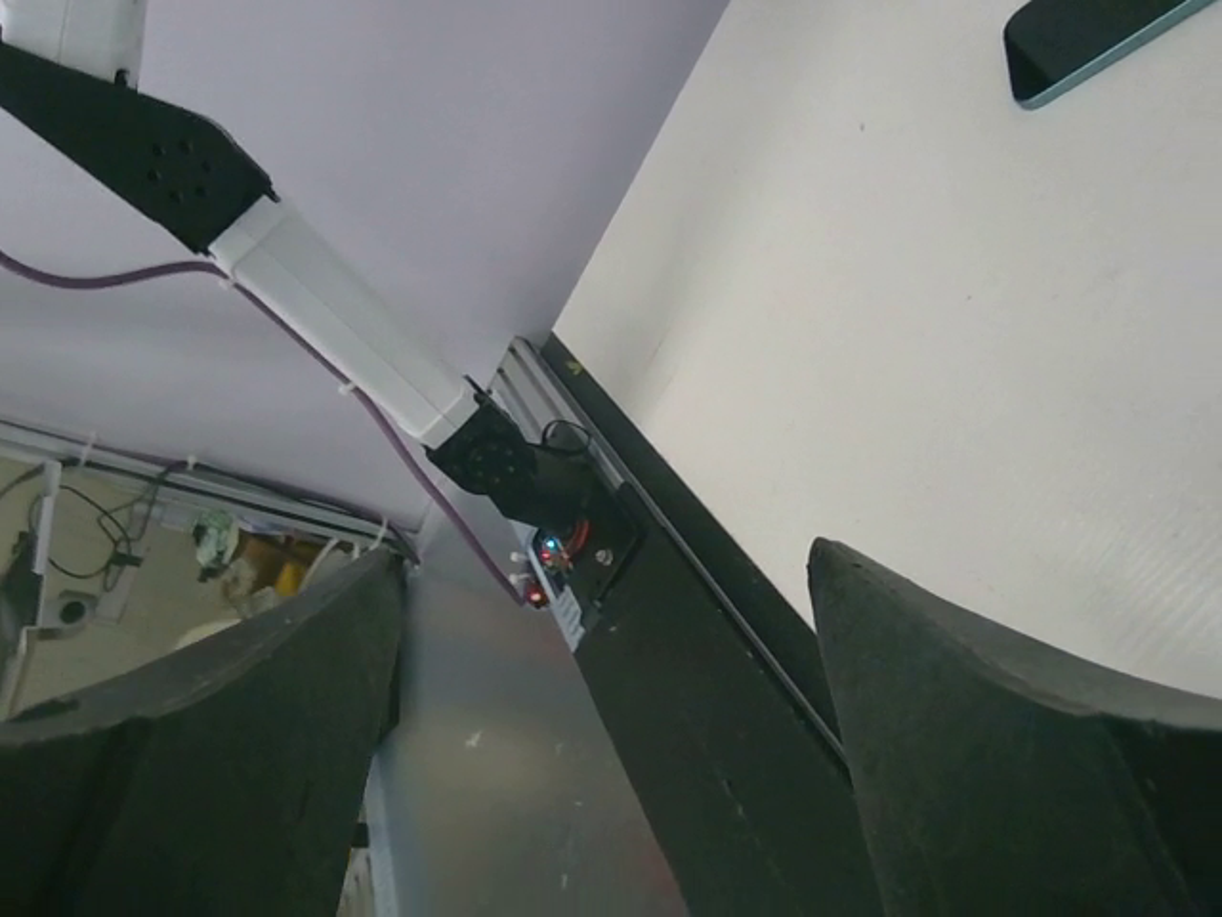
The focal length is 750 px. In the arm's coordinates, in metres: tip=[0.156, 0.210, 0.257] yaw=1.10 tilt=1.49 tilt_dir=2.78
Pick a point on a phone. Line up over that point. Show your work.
Phone: pixel (1058, 39)
Spot straight below the gripper: (1135, 724)
Gap right in the picture ≈ 0.083 m (measured in the arm's xy plane; from this camera angle, the point appears left of the landing spot)
Gap up in the picture ≈ 0.334 m
Picture right, in the arm's axes = (cos(yaw), sin(yaw)) = (cos(1.10), sin(1.10)) = (0.454, 0.891)
Picture up, in the arm's axes = (-sin(yaw), cos(yaw)) = (-0.891, 0.454)
Move = gap right × picture right + gap up × picture up = 0.083 × (0.454, 0.891) + 0.334 × (-0.891, 0.454) = (-0.260, 0.226) m
Target = tip + move = (0.156, 0.210) + (-0.260, 0.226) = (-0.104, 0.436) m
Distance to move = √((-0.260)² + 0.226²) = 0.344 m
Lined up to begin with (within 0.02 m)? 0.344 ≥ 0.02, so no
